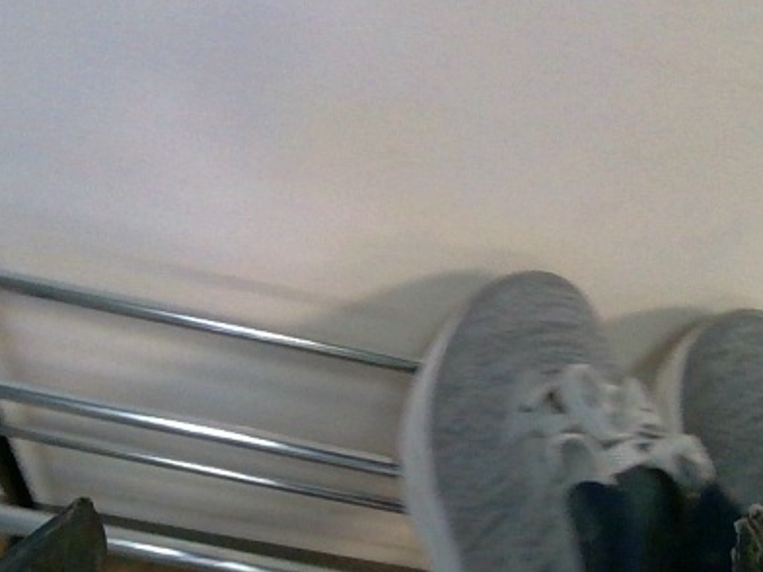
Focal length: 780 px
Are my fingertips within 120 millimeters of the grey knit sneaker at (x=744, y=384)?
no

